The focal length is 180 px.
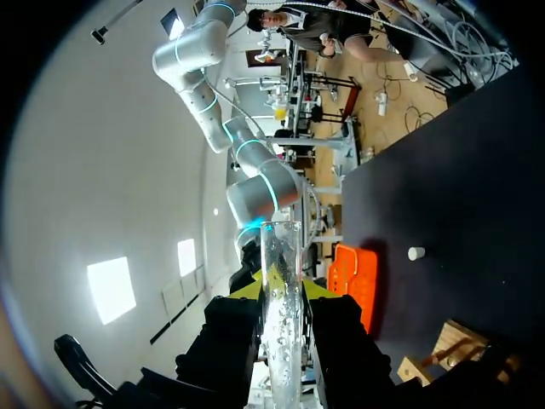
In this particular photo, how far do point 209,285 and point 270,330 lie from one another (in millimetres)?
4138

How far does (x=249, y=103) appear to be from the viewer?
5309 millimetres

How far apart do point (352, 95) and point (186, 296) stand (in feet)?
13.099

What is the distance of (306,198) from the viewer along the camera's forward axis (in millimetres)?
1756

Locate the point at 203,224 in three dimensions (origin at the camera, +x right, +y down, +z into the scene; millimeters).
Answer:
(-1676, 236, 3617)

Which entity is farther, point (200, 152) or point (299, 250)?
point (200, 152)

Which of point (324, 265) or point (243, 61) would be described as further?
point (243, 61)

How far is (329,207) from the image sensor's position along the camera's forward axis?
230.2cm

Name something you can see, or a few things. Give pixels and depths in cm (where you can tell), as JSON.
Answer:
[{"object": "stopper", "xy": [416, 252], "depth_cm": 23.0}, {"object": "test tube", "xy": [281, 316], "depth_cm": 9.8}, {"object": "orange tray", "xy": [353, 274]}]

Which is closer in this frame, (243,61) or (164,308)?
(164,308)

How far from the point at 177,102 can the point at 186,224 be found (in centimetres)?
222.3

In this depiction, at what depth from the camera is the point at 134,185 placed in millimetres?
1589

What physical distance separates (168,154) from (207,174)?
1478 millimetres

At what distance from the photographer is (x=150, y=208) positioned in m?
1.936

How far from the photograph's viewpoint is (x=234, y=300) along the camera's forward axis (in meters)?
0.091

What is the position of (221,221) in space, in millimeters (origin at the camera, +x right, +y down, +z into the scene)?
(-1641, 233, 4795)

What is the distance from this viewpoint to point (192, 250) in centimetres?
311.8

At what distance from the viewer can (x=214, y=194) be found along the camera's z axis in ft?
13.803
